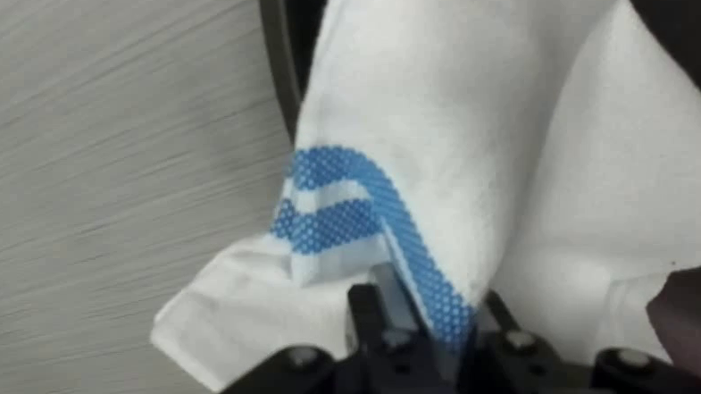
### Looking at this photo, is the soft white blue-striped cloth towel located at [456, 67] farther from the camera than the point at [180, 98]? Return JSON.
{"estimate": false}

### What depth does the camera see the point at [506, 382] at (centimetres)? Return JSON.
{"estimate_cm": 11.9}

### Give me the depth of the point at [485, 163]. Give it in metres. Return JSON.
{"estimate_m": 0.150}

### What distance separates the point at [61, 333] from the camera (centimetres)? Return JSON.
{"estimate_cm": 32.2}

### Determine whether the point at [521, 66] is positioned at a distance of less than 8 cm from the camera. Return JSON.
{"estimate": false}

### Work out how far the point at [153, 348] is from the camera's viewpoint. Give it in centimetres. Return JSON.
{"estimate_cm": 30.6}

